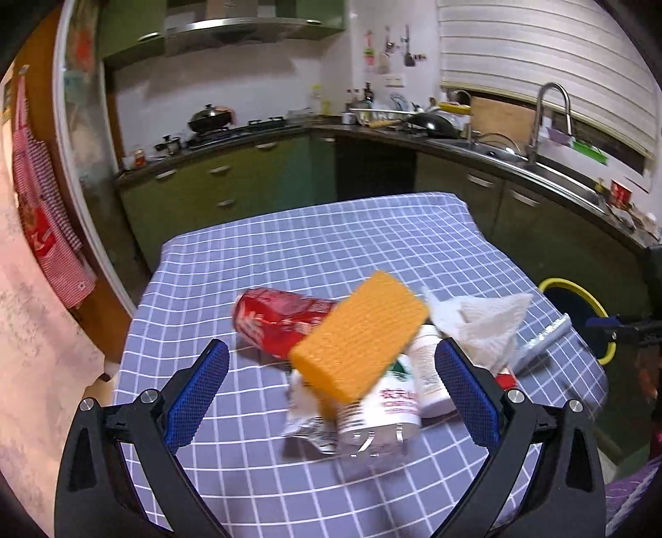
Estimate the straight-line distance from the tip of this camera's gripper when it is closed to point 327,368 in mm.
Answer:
39

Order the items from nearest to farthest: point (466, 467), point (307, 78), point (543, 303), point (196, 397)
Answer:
point (196, 397) < point (466, 467) < point (543, 303) < point (307, 78)

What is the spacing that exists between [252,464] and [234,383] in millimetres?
92

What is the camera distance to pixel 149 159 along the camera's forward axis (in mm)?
1140

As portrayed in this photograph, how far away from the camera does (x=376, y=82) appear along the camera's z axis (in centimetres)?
148.4

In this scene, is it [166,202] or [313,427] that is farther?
[166,202]

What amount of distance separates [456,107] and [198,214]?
1.681m

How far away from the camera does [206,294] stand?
1.146 feet

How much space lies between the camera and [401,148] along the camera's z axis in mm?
1012

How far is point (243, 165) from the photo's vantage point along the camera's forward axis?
140.7cm

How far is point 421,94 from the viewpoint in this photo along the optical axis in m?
1.258

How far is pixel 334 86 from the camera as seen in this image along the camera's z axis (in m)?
1.717

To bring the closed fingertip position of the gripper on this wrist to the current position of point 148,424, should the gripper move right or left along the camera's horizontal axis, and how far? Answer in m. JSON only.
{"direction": "left", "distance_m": 0.051}

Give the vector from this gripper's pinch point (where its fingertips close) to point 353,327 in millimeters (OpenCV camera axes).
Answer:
(19, 8, 61)

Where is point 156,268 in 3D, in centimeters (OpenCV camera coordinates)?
(-111.2, -2.8, 137.4)

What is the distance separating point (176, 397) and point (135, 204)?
1.559m

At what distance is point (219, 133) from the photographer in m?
1.411

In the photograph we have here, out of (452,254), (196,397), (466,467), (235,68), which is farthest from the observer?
(235,68)

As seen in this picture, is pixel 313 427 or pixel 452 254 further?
pixel 452 254

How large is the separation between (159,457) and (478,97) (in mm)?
1675

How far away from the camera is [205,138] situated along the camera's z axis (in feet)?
4.497

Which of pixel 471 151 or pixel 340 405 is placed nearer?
pixel 340 405

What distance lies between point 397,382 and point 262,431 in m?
0.130

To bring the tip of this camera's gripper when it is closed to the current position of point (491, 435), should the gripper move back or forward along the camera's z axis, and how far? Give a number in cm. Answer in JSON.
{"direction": "back", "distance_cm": 7.7}

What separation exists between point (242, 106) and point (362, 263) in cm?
191.7

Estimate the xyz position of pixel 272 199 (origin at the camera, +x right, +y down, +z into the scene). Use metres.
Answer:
(-0.374, -0.488, 1.629)

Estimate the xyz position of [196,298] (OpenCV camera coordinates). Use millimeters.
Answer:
(-195, 38, 341)
